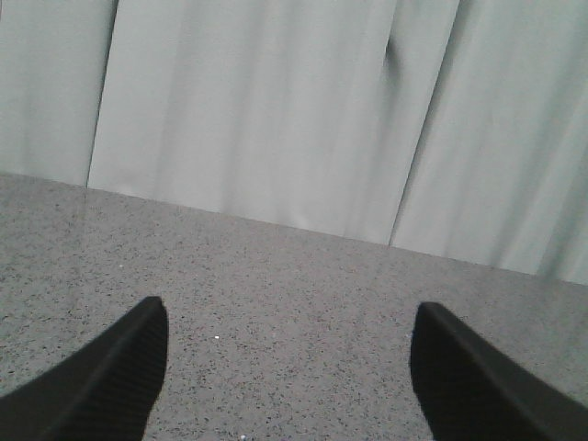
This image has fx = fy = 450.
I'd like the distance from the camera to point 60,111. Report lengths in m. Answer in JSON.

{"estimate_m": 0.554}

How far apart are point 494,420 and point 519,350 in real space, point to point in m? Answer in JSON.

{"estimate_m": 0.468}

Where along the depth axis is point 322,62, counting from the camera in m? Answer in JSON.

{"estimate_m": 0.579}

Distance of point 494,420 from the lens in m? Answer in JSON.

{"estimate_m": 0.076}

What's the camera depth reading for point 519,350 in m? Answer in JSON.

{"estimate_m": 0.480}

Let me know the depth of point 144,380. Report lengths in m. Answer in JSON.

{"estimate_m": 0.095}

